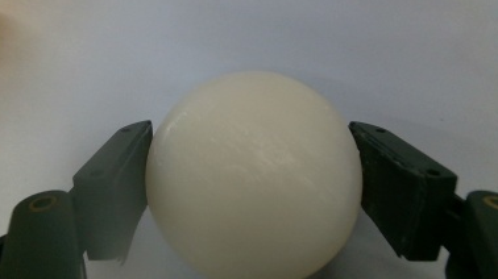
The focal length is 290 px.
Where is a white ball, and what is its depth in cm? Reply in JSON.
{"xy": [253, 183], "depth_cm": 7.3}
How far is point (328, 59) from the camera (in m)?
0.129
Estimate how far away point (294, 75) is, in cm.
12.9
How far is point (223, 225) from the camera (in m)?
0.073
